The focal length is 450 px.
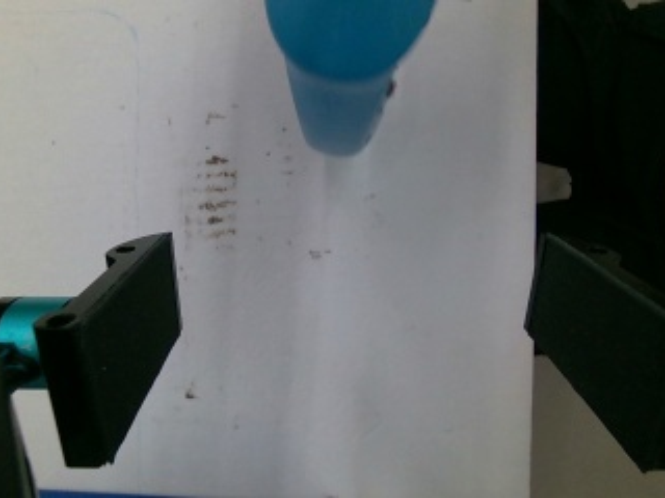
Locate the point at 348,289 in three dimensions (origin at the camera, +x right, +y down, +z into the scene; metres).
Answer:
(0.011, 0.031, 0.342)

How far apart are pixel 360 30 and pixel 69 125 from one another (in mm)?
307

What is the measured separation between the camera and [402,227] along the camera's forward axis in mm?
342

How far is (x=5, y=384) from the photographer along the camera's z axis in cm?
6.0

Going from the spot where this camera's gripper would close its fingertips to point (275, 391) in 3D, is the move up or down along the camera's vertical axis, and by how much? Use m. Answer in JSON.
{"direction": "down", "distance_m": 0.101}

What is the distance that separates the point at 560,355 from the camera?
95 mm

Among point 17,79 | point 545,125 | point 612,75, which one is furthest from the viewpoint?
point 545,125

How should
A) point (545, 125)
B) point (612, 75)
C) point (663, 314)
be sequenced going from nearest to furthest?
1. point (663, 314)
2. point (612, 75)
3. point (545, 125)

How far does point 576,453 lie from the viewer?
102.0cm

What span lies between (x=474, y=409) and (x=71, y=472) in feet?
1.04

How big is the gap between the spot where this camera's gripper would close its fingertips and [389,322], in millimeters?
237

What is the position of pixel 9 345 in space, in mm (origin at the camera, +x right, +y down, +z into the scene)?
(-54, 16, 73)

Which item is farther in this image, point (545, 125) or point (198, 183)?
point (545, 125)

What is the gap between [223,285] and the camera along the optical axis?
13.47 inches

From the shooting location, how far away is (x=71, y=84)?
13.40 inches

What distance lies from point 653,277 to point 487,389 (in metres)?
0.24

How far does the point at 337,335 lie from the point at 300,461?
10.2 centimetres

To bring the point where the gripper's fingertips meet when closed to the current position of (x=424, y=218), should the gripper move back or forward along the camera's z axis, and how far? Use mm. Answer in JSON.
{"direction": "forward", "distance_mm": 228}

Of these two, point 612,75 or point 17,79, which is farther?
point 612,75

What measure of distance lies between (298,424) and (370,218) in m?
0.17

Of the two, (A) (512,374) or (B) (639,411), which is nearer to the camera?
(B) (639,411)

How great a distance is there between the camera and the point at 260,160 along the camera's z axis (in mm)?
342

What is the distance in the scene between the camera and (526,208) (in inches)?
13.48

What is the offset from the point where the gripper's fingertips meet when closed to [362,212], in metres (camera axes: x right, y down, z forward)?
(0.017, -0.035, 0.228)

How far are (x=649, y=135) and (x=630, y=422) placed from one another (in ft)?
1.49

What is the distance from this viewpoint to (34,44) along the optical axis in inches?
13.38

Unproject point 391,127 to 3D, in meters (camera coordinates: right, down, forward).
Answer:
(0.044, -0.091, 0.342)
